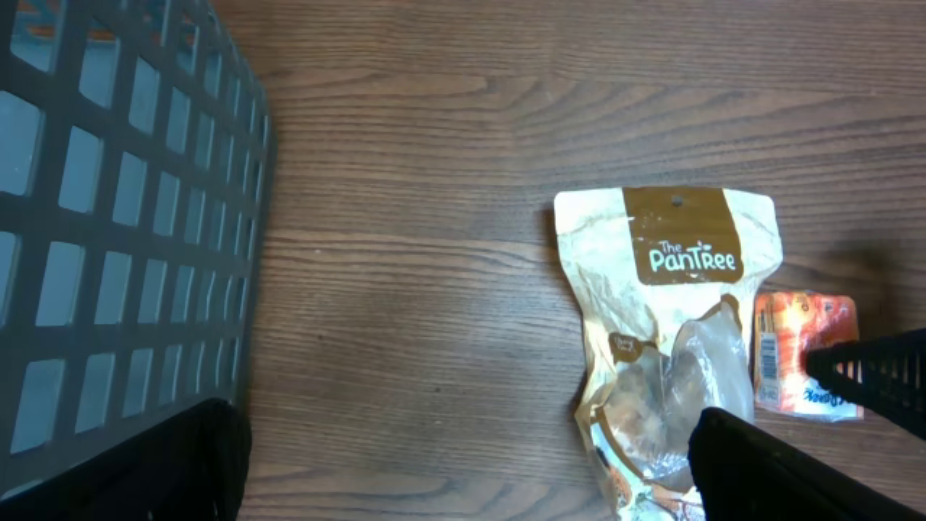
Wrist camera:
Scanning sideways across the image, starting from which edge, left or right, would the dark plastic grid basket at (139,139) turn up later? right
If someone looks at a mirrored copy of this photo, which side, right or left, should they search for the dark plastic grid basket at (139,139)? right
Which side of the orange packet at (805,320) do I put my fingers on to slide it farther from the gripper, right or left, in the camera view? left
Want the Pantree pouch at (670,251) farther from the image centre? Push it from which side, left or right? left
